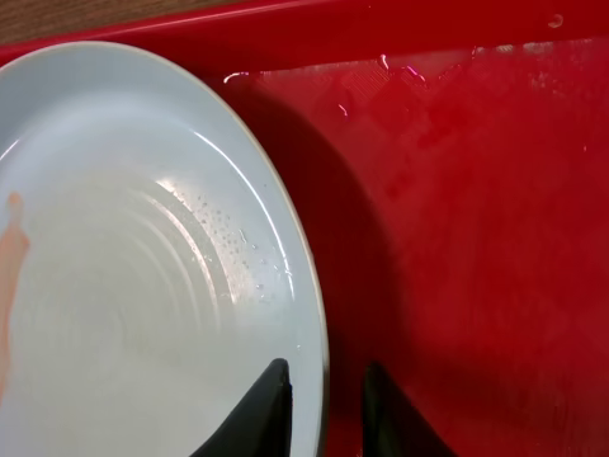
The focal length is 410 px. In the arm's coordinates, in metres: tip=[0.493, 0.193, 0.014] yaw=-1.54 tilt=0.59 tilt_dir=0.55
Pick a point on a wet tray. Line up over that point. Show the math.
Wet tray: at (558, 229)
Going straight down, the gripper lands at: (333, 370)
Error right in the image: about 0.052 m
Error up in the image: about 0.034 m
Image right, in the arm's axes = (cos(yaw), sin(yaw)) = (cos(-1.54), sin(-1.54)) = (0.031, -1.000)
Image up, in the arm's axes = (-sin(yaw), cos(yaw)) = (1.000, 0.031)
Move = error right * image right + error up * image up = 0.052 * (0.031, -1.000) + 0.034 * (1.000, 0.031) = (0.036, -0.051) m
Goal = tip + move = (0.493, 0.193) + (0.036, -0.051) = (0.529, 0.142) m
Distance to move = sqrt(0.036^2 + (-0.051)^2) = 0.062 m
Already lined up (within 0.02 m)? 0.062 >= 0.02, so no
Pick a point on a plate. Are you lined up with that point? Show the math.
Plate: at (116, 255)
Going straight down, the gripper lands at: (333, 370)
Error right in the image: about -0.078 m
Error up in the image: about 0.027 m
Image right, in the arm's axes = (cos(yaw), sin(yaw)) = (cos(-1.54), sin(-1.54)) = (0.031, -1.000)
Image up, in the arm's axes = (-sin(yaw), cos(yaw)) = (1.000, 0.031)
Move = error right * image right + error up * image up = -0.078 * (0.031, -1.000) + 0.027 * (1.000, 0.031) = (0.025, 0.079) m
Goal = tip + move = (0.493, 0.193) + (0.025, 0.079) = (0.518, 0.272) m
Distance to move = sqrt(0.025^2 + 0.079^2) = 0.083 m
Lined up (within 0.02 m)? 0.083 >= 0.02, so no
